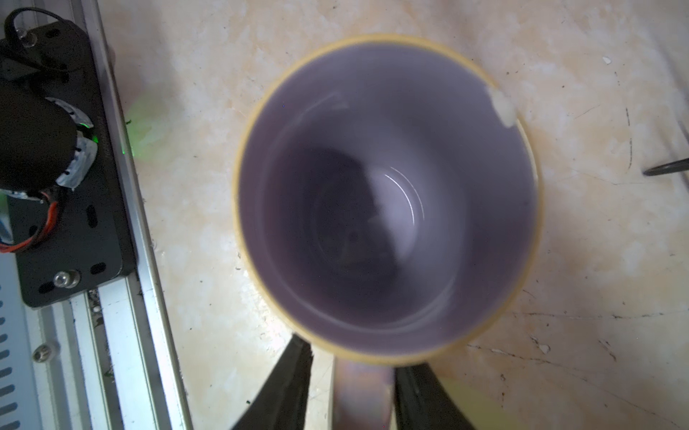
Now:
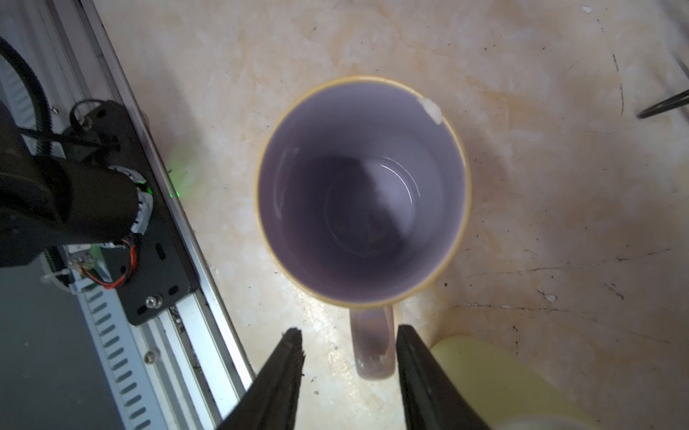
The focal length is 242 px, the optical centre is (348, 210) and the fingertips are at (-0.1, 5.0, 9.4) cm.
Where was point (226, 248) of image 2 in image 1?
[181, 229]
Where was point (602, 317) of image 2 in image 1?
[593, 377]
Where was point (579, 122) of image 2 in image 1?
[589, 167]
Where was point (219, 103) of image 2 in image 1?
[208, 59]
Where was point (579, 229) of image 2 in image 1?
[579, 277]
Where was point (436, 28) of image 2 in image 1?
[461, 40]
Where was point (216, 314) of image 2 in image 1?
[151, 309]
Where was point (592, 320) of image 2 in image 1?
[582, 379]
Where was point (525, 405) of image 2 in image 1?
out of view
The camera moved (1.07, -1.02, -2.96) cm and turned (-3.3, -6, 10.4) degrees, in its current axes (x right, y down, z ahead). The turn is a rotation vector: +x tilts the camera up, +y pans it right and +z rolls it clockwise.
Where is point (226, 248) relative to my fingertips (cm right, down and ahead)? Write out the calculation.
Same point in image 1: (181, 229)
Lens distortion: small
Without the rotation = (181, 229) rotated by (3.3, 6, -10.4) degrees = (221, 240)
Parallax in y = 240 - 248 = -8 px, too small to triangulate
Depth by eye ≈ 22.4 cm
Right of the camera = (x - centre x) * depth / focal length = (226 - 348) * 22.4 / 242 = -11.3 cm
Down from the camera = (y - centre y) * depth / focal length = (248 - 210) * 22.4 / 242 = 3.5 cm
Offset = (right, down, depth) - fingertips = (-11.3, 3.5, 22.4) - (-0.1, 5.0, 9.4) = (-11.2, -1.5, 13.0) cm
Would the fingertips close on that exact spot? no
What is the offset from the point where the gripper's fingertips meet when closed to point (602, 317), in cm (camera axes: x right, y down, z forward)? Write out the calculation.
Same point in image 1: (593, 377)
Lens distortion: small
Without the rotation = (593, 377) rotated by (3.3, 6, -10.4) degrees = (669, 324)
Parallax in x = 669 - 602 = 67 px
Pixels from centre = 669 - 348 = 321 px
Depth = (focal length * move right - pixels from centre * move ahead) / parallax = (242 * 1.07 - 321 * (-2.96)) / 67 = (258.94 - (-950.16)) / 67 = 1209.1 / 67 = 18.0 cm
Right of the camera ≈ 19.0 cm
Down from the camera ≈ 7.6 cm
Offset = (right, down, depth) - fingertips = (19.0, 7.6, 18.0) - (-0.1, 5.0, 9.4) = (19.1, 2.6, 8.6) cm
Would the fingertips close on that exact spot? no
